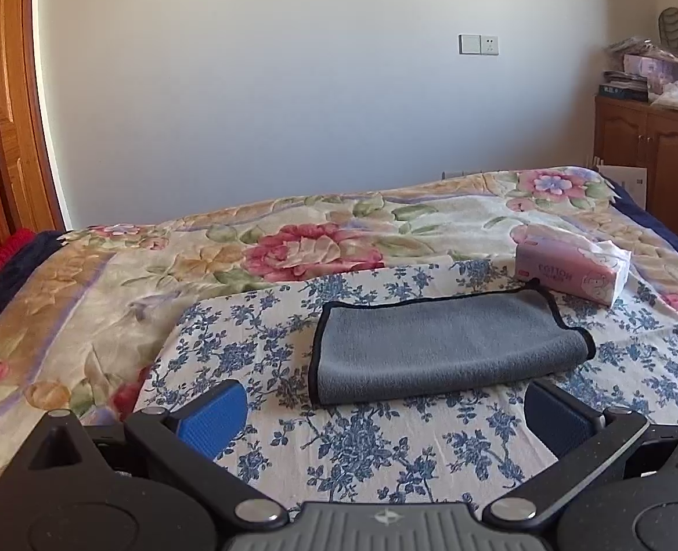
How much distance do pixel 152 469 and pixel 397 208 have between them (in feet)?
2.994

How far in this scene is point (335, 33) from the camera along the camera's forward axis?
1509 mm

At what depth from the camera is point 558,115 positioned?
64.78 inches

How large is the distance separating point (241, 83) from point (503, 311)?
4.831 ft

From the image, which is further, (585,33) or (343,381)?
(585,33)

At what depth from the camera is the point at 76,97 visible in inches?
59.99

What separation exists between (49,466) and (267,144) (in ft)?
5.684

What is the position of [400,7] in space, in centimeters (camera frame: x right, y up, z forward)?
(21.3, 106.2, 146.4)

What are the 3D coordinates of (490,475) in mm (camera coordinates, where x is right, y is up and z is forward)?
(116, -158, 300)

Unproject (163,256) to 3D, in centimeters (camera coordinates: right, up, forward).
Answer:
(-36.6, 3.9, 85.0)

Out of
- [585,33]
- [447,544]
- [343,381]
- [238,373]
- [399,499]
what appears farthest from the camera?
[585,33]

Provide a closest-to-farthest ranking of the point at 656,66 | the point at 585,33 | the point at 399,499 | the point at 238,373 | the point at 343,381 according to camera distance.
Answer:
1. the point at 399,499
2. the point at 343,381
3. the point at 238,373
4. the point at 656,66
5. the point at 585,33

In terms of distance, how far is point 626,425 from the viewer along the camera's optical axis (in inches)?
3.07

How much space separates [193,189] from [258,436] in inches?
62.09

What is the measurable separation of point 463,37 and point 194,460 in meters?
1.833

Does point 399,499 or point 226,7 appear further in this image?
point 226,7

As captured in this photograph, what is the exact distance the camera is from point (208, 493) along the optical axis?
2.58 inches

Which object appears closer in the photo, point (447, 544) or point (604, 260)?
point (447, 544)

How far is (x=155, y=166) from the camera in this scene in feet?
5.581

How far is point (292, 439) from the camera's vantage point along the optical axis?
0.367 metres

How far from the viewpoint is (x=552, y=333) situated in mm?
440

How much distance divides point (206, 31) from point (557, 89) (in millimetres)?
1501

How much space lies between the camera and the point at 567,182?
0.979 metres
